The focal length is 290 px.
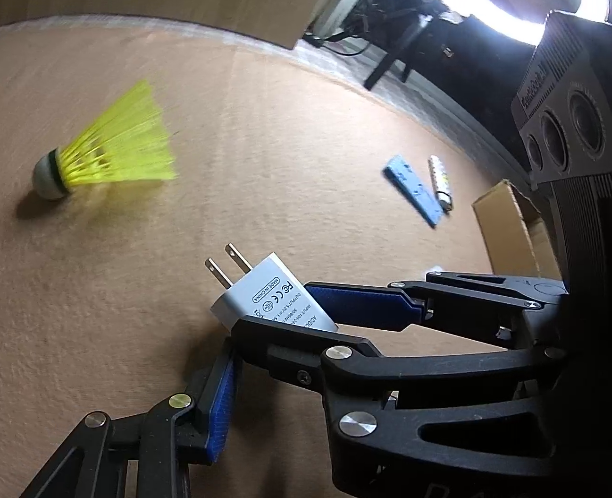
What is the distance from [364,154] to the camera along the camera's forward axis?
0.874 feet

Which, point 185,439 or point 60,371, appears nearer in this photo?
point 185,439

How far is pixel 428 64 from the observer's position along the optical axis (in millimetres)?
488

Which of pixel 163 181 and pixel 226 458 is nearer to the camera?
pixel 226 458

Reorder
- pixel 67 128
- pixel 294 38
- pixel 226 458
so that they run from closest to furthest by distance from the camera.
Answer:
1. pixel 226 458
2. pixel 67 128
3. pixel 294 38

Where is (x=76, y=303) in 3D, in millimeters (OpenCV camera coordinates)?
(-108, 24, 104)

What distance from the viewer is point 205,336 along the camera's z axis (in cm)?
13.1

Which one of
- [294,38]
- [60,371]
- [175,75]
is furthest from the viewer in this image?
[294,38]

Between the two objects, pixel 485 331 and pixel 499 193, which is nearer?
pixel 485 331

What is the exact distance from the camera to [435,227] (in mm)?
275

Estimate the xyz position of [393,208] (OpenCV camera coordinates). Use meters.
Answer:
(0.078, -0.036, 0.250)

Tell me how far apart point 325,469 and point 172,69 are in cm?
31.7

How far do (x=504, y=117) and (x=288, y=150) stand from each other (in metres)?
0.741

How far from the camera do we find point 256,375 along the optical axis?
0.135 meters

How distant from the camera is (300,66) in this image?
0.973ft

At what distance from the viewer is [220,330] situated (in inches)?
5.34

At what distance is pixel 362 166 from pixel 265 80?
12.6cm

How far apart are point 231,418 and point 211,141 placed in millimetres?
173

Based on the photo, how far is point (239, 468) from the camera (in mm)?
108

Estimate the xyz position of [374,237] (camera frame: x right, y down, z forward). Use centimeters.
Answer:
(5.3, -0.9, 22.0)

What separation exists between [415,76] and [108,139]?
1.952 ft

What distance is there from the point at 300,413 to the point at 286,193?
13.8 cm

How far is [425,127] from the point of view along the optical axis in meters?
0.398
